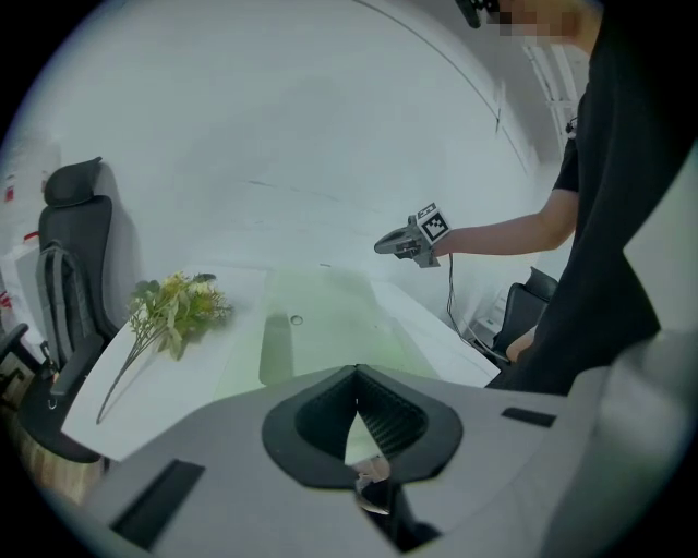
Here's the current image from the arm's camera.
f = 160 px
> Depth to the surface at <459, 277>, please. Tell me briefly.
Roughly 1115 millimetres from the viewpoint.
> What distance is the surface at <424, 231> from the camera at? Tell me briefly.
Estimated at 359 millimetres.
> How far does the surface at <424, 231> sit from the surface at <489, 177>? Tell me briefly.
The distance is about 1108 millimetres.
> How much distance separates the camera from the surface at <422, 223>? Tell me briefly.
About 353 millimetres from the camera.
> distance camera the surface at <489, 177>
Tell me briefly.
Looks like 834 millimetres.
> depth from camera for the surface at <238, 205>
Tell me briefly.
It's roughly 470 millimetres from the lens.
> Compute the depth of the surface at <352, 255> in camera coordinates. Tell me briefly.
It's 717 millimetres away.
